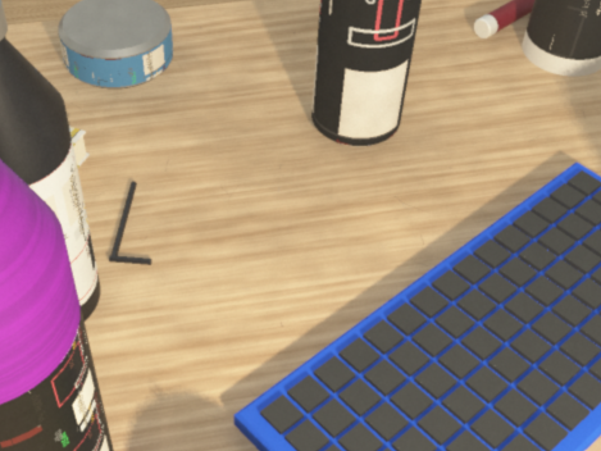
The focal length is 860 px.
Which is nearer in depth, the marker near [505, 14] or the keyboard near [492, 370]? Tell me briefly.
The keyboard.

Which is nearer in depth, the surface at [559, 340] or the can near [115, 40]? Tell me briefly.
The surface at [559, 340].

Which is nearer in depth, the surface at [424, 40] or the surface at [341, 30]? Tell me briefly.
The surface at [341, 30].

